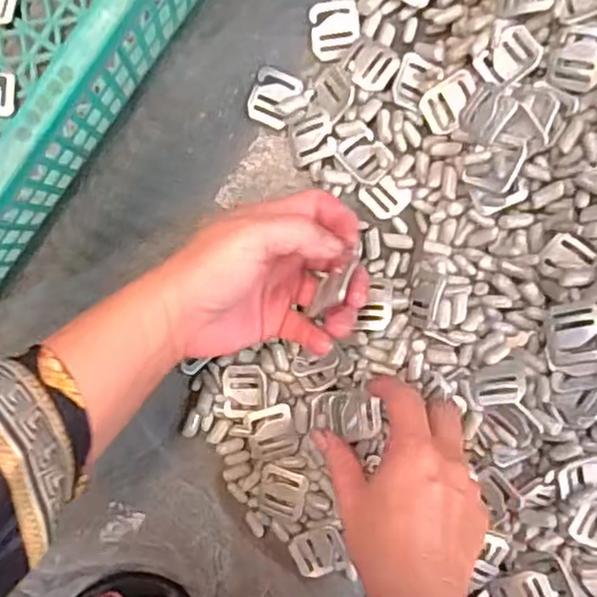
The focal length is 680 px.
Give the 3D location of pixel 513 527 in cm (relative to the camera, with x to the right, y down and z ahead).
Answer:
(13.1, 14.3, 43.0)

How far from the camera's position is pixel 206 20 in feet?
1.47

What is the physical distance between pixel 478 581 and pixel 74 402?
0.29 metres

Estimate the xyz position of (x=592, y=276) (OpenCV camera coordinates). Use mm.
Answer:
(164, -12, 399)

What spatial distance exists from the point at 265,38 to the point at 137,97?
0.09m

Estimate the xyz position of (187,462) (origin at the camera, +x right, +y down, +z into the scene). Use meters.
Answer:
(-0.073, 0.107, 0.430)

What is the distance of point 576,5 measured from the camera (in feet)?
1.33

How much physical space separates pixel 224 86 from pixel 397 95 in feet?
0.37

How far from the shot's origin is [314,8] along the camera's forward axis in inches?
17.45

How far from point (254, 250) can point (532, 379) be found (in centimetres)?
18.3

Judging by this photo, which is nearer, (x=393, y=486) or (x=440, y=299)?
(x=393, y=486)

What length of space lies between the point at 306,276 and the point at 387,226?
0.263ft

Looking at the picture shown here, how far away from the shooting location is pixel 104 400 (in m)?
0.31

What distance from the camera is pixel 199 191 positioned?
44.4cm

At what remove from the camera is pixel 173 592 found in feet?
1.41

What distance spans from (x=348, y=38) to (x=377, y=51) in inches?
0.86

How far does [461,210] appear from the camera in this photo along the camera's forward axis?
436 mm

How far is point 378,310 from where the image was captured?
0.43m

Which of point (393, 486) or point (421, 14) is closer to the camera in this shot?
point (393, 486)

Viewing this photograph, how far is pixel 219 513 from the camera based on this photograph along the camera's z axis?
41.7cm
